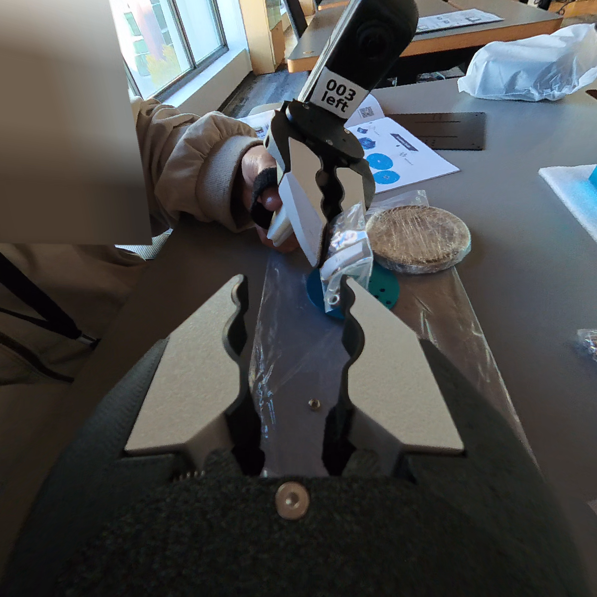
Question: Of the wrapped round brown disc at <418, 237> and the loose screw at <313, 403>, which sits deeper in the scene?
Answer: the wrapped round brown disc

Question: What's the distance from my viewpoint to the surface at <322, 429>?
Answer: 177 mm

Question: I need to know: is the surface at <129, 363> nearer the camera than the printed sheet at <397, 151> is? (Y/N)
Answer: Y

Question: How far from the camera would you say the surface at <161, 442> is?
Answer: 62 mm

Question: Depth comparison between the surface at <240, 101> and the surface at <512, 84>: which is farther?
Answer: the surface at <240, 101>

Question: Is the surface at <221, 76> or is the surface at <104, 344> the farther one from the camera?
Answer: the surface at <221, 76>

